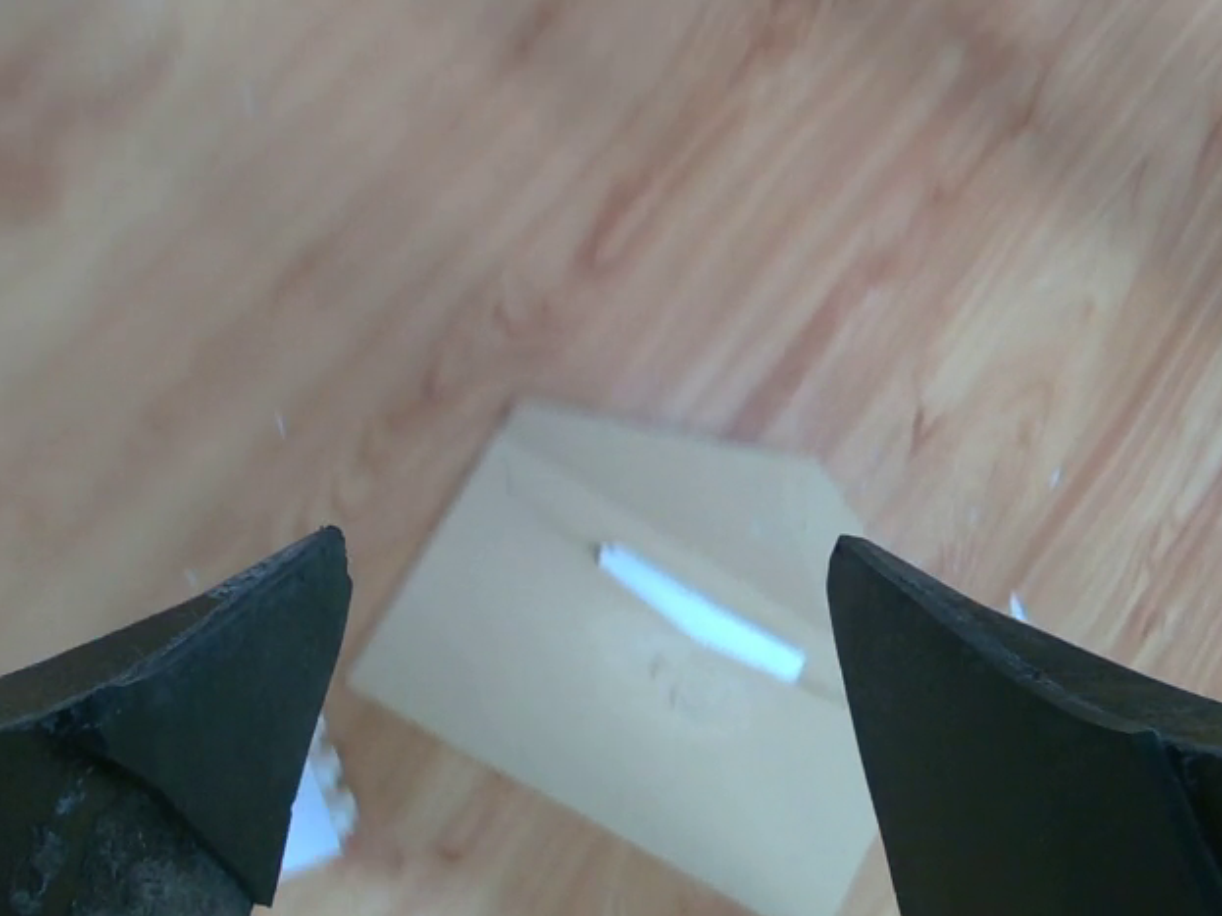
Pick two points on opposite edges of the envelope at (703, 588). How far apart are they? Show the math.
Real size ≈ 16.4 cm
Opposite edges: (581, 814), (777, 454)
Apparent size = sqrt((777 - 581)^2 + (814 - 454)^2) = 410 px
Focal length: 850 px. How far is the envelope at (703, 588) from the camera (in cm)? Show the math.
Distance = focal length * real size / apparent size = 850 * 16.4 / 410 = 34.0 cm
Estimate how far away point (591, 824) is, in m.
0.327
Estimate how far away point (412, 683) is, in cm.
31.9
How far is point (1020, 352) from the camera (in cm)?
38.8
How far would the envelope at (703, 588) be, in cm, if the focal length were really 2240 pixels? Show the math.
Distance = focal length * real size / apparent size = 2240 * 16.4 / 410 = 89.6 cm
